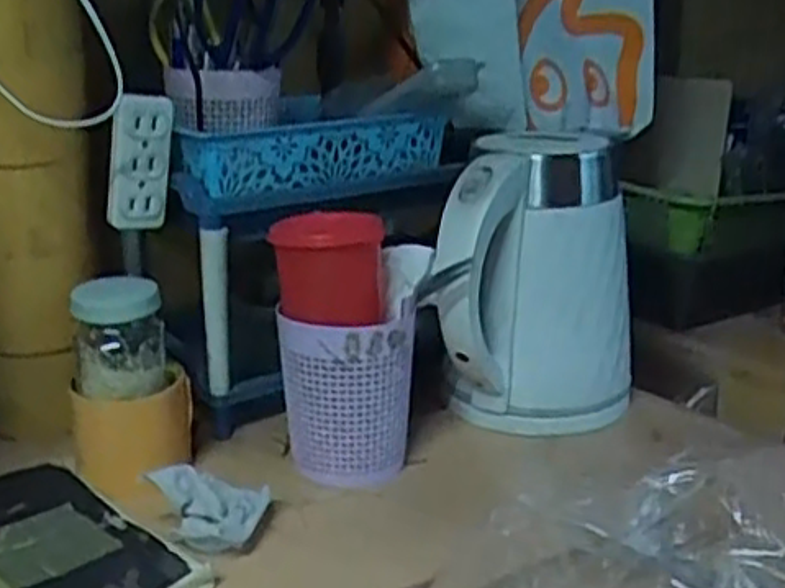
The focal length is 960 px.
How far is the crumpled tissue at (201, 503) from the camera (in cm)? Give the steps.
Endpoints: (145, 476), (267, 510)
Physical span ~ 8.0 cm
Span in pixels = sqrt((267 - 145)**2 + (510 - 476)**2) = 127 px
Distance = focal length * physical span / span in pixels = 960 * 8.0 / 127 = 60.5 cm
